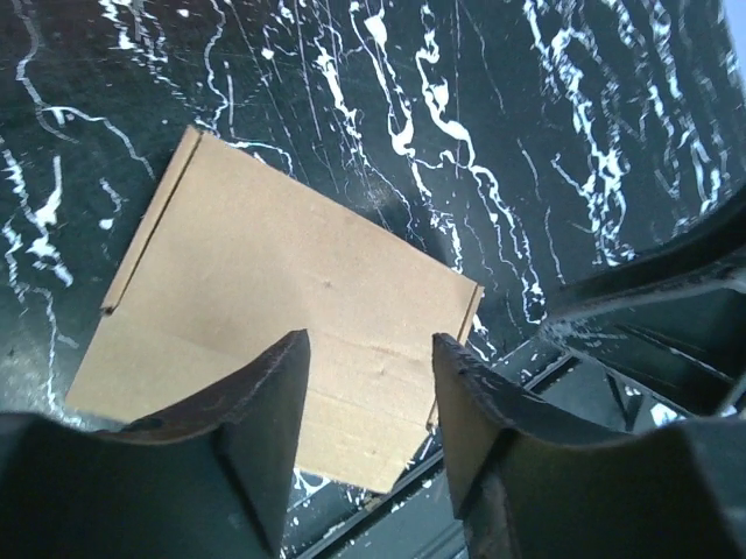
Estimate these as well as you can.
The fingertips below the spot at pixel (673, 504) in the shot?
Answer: No.
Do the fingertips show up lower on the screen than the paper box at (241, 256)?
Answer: Yes.
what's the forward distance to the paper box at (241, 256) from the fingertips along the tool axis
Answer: 6.8 centimeters in the pointing direction.
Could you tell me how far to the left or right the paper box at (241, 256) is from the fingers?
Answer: I'd say 6.2 centimeters left.
